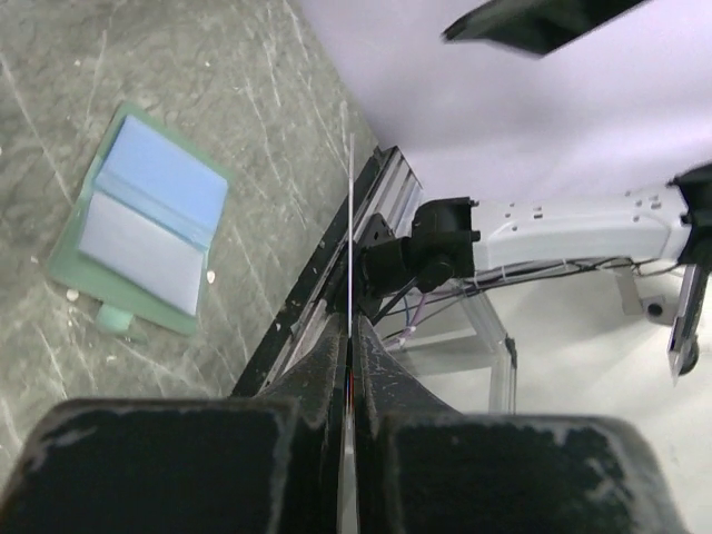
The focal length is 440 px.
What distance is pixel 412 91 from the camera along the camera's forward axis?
68.1cm

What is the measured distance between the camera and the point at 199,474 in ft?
0.099

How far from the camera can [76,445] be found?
3.2cm

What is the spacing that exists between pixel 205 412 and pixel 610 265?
32.92 inches

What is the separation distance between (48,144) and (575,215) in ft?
1.383

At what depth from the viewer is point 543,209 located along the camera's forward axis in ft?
1.350

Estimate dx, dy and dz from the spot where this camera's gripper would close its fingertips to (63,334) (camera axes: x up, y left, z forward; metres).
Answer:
(-0.020, 0.176, 0.109)

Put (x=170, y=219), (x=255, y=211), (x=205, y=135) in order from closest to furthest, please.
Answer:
(x=170, y=219) → (x=205, y=135) → (x=255, y=211)

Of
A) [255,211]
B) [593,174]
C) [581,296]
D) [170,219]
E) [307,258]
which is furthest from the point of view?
[581,296]

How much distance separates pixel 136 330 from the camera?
296 millimetres

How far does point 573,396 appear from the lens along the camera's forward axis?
1196mm

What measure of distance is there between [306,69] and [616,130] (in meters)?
0.463

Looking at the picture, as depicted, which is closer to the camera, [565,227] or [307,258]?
[565,227]

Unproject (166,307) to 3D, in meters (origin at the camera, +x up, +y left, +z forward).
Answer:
(-0.027, 0.133, 0.307)

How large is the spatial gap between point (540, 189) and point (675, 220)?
375mm

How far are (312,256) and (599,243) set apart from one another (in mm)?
289

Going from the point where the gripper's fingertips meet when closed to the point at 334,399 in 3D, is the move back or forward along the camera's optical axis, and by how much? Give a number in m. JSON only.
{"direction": "back", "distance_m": 0.072}

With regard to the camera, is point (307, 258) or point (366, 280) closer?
point (307, 258)

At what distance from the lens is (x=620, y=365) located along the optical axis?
1.089 meters

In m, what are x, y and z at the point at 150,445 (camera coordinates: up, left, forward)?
(-0.013, 0.015, 0.032)

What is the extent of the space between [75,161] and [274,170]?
203 millimetres

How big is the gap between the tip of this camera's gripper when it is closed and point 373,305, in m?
0.382

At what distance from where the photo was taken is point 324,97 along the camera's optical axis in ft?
1.957

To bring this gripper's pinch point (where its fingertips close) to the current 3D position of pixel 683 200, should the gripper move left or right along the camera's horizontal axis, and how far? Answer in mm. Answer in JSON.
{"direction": "right", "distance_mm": 278}

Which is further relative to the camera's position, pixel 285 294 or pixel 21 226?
pixel 285 294

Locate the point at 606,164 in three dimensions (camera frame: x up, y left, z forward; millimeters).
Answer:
(166, -395, 677)

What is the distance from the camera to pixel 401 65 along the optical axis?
25.96 inches
